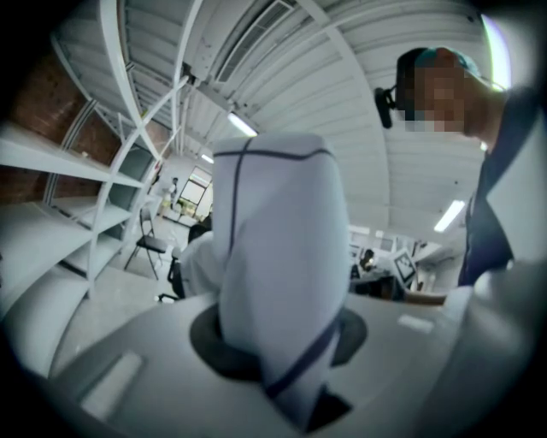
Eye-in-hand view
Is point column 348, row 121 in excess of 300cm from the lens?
No
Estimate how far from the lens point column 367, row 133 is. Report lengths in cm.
136.0cm
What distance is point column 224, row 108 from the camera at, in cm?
163.4cm
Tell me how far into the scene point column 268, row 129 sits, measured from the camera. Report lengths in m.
2.121m
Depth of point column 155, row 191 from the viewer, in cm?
295.1cm
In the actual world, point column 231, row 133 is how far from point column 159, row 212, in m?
3.918m
